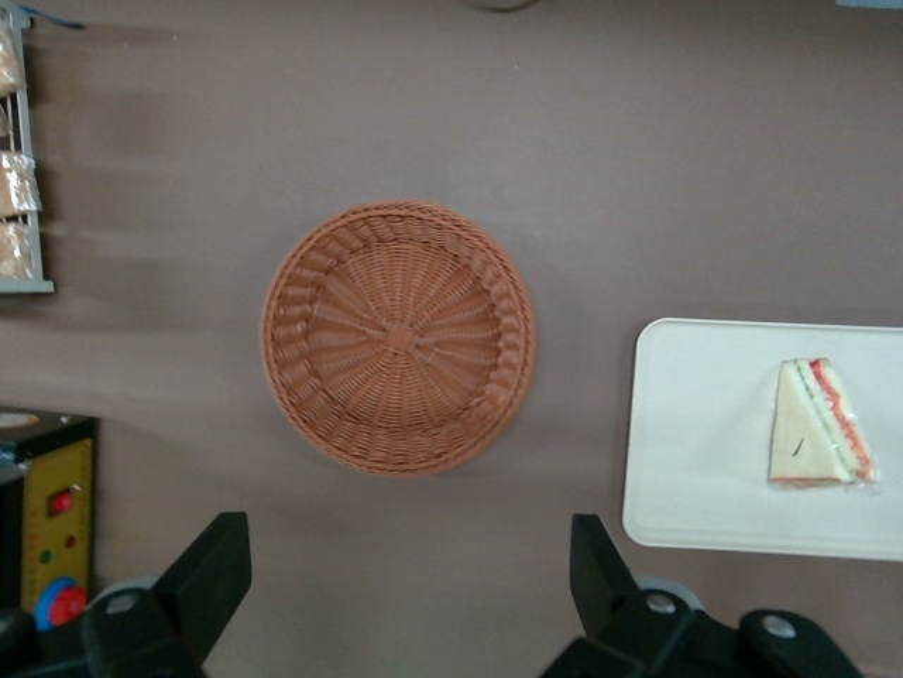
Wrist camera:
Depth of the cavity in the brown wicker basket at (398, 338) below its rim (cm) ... 4.5 centimeters
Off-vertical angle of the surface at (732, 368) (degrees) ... 89 degrees
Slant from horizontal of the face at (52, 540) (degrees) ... 89 degrees
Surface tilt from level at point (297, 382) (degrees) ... 55 degrees
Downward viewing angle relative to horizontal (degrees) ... 84 degrees
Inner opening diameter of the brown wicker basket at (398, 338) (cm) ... 27.4 centimeters
